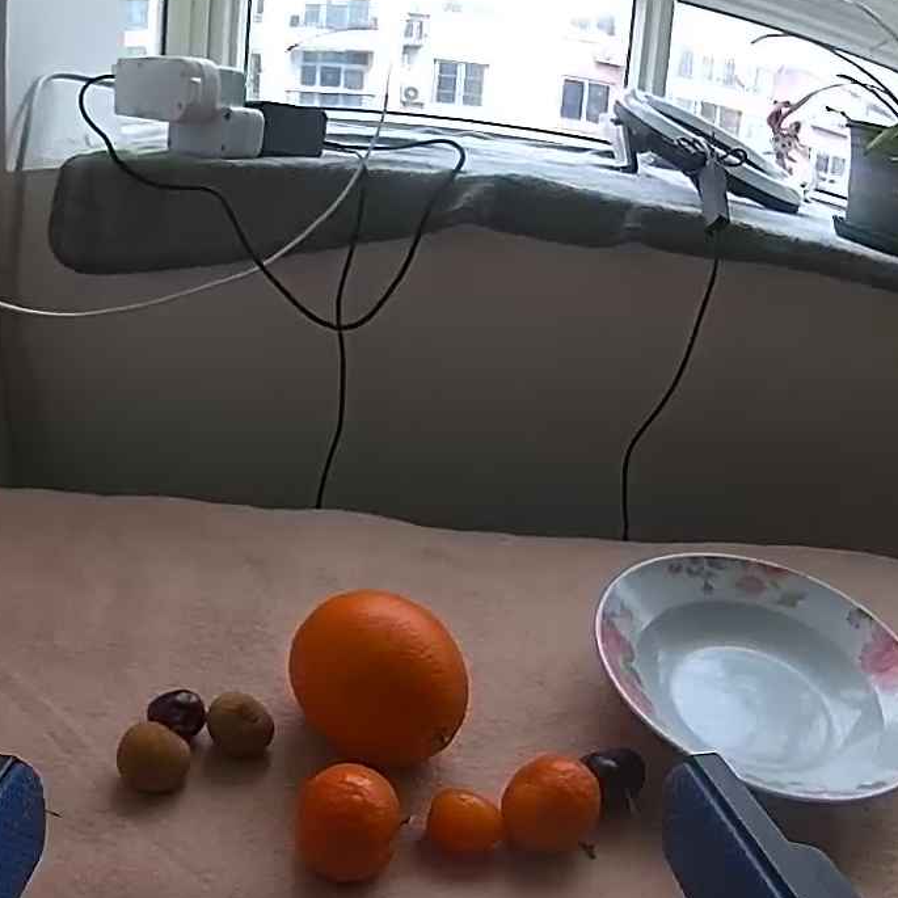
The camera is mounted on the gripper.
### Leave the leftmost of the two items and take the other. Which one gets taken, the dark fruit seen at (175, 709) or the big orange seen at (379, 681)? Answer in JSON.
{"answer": "the big orange"}

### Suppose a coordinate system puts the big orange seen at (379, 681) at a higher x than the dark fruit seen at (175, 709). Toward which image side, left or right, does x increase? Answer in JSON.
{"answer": "right"}

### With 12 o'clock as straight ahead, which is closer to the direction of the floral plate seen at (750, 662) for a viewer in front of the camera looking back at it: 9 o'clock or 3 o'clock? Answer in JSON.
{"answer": "9 o'clock"}

